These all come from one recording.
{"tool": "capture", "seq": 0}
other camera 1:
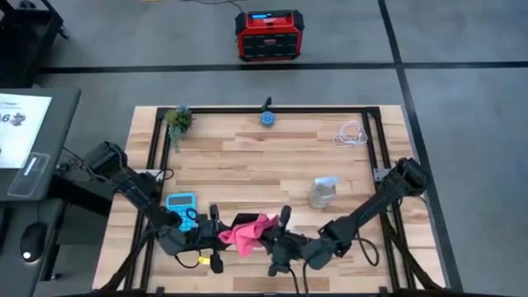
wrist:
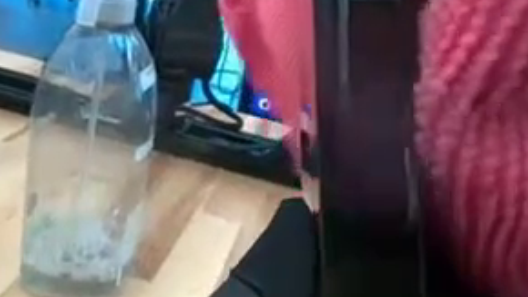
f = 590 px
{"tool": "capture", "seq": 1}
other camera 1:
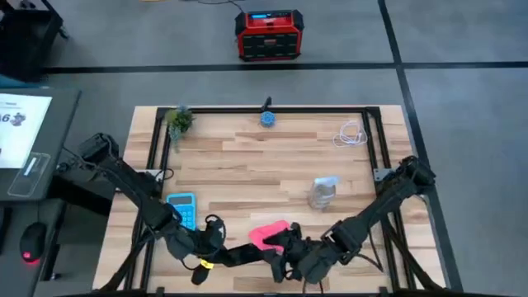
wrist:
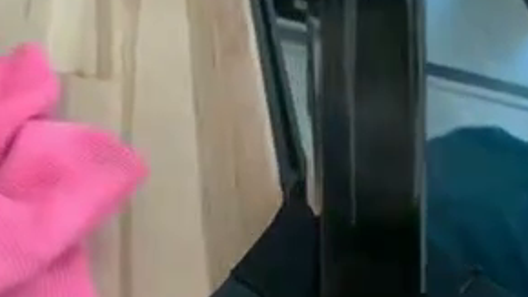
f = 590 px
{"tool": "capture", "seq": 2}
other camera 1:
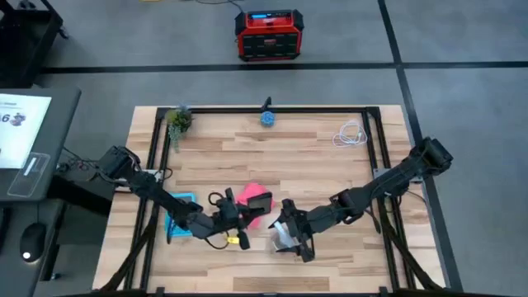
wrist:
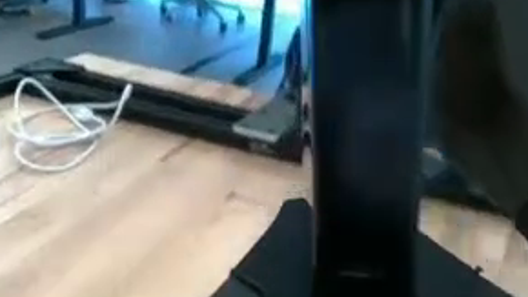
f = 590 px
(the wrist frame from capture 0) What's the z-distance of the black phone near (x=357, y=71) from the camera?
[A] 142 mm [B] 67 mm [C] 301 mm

B

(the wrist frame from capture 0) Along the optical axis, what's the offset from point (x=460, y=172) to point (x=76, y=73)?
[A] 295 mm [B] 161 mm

A

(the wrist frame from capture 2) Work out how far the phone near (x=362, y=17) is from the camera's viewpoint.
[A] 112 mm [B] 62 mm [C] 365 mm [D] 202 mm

B

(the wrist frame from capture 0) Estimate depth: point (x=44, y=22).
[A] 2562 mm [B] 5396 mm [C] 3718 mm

C

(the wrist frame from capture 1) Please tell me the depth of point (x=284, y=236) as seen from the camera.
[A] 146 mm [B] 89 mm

B

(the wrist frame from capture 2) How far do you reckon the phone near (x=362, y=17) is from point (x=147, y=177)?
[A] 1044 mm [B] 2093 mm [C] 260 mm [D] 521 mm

D

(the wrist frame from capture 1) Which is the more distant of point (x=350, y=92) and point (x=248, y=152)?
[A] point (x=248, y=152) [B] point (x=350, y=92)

A

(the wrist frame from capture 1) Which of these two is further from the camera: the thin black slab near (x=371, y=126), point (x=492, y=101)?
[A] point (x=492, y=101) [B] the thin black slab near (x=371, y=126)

A

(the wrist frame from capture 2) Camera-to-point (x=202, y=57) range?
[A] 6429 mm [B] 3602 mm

B

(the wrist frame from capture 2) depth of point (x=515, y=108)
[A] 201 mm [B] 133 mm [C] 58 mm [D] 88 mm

B

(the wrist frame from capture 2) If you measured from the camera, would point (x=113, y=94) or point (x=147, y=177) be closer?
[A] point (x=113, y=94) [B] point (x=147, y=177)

B

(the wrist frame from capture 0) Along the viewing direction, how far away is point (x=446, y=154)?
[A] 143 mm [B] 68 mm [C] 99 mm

B

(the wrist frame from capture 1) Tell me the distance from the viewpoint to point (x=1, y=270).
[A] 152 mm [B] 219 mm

B

